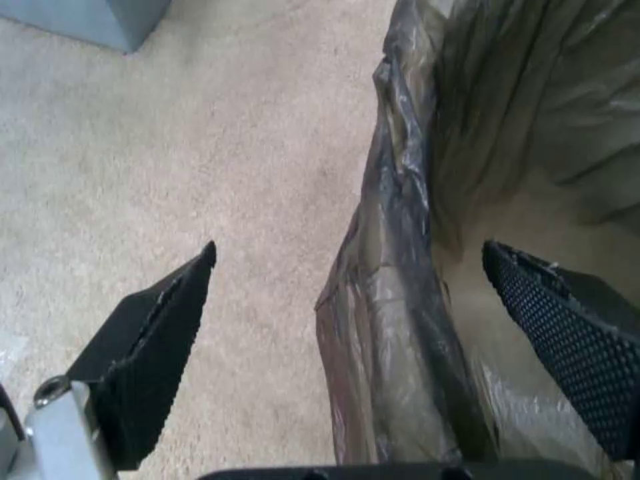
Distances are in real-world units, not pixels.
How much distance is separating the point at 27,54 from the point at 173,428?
0.496 metres

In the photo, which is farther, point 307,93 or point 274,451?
point 307,93

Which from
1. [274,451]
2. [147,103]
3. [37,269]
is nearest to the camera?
[274,451]

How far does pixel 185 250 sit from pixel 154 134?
142mm

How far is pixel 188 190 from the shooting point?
38.5 centimetres

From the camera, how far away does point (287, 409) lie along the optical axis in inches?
11.50

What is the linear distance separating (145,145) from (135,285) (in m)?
0.147

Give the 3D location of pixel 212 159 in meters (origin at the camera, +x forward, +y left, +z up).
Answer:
(0.402, 0.131, 0.080)

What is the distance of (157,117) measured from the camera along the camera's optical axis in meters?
0.432

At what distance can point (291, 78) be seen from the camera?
44.8 cm

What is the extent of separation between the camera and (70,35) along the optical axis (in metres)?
0.494

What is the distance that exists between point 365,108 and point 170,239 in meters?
0.263

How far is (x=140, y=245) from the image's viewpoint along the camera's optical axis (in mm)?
360

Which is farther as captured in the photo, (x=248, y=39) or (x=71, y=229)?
(x=248, y=39)

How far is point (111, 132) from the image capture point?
1.391ft

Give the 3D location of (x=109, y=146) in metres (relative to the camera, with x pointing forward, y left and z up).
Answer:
(0.415, 0.269, 0.096)

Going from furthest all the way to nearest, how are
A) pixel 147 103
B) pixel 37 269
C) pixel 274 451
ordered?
1. pixel 147 103
2. pixel 37 269
3. pixel 274 451

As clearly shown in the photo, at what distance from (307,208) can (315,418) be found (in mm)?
166

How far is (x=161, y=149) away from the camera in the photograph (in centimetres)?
41.1

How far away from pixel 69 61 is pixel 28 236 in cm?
22.8

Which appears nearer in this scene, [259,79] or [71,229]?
[71,229]

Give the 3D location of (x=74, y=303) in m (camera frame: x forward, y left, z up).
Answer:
(0.339, 0.255, -0.044)

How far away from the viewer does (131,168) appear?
40.1 cm
